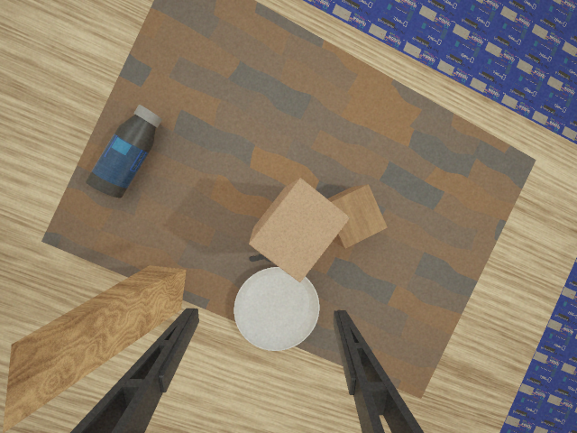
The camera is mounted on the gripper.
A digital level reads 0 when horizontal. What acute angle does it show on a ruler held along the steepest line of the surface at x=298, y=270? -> 0 deg
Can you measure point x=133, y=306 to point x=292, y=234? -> 187 millimetres
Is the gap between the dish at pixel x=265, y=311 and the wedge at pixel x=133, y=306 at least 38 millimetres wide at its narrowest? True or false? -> true
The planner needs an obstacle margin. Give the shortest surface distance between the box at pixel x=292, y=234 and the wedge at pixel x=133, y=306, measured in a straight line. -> 112 millimetres
